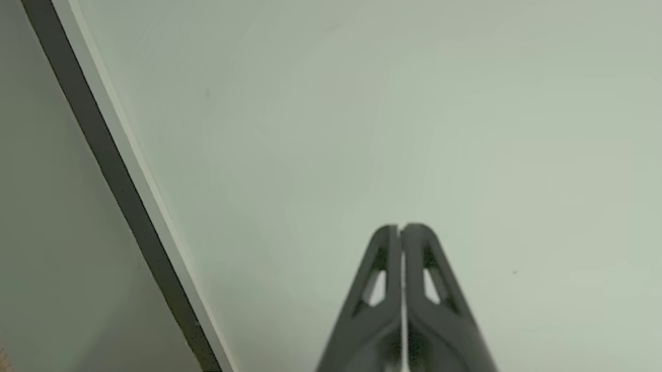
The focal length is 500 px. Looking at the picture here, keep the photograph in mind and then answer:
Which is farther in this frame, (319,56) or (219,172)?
(219,172)

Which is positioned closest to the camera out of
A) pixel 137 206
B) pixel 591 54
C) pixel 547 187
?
pixel 591 54

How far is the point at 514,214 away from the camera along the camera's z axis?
70.6 centimetres

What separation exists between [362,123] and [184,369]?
0.601 m

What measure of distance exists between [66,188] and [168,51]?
0.778ft

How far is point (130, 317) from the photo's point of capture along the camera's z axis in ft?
2.721

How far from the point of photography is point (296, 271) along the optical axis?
2.741ft

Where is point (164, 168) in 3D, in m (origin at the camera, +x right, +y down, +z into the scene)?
(-0.243, -0.025, 0.769)

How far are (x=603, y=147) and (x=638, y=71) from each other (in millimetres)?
108

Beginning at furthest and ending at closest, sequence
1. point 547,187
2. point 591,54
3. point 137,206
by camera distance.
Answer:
point 137,206
point 547,187
point 591,54

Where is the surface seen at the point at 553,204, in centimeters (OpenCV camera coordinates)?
(32.3, 2.6, 68.7)

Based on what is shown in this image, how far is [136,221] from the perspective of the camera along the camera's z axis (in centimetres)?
82.8

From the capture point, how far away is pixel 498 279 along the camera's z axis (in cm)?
77.2

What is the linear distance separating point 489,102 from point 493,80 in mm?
30

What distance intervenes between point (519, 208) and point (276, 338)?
0.512m

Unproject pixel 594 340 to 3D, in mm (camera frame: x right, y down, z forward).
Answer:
(463, 271, 811)

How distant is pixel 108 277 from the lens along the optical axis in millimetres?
785

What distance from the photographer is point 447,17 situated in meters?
0.579

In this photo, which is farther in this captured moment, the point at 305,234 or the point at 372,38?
the point at 305,234

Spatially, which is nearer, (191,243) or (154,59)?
(154,59)

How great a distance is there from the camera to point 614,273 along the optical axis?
0.732m

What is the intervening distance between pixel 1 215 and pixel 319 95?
402 millimetres

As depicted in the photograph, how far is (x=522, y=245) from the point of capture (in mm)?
733
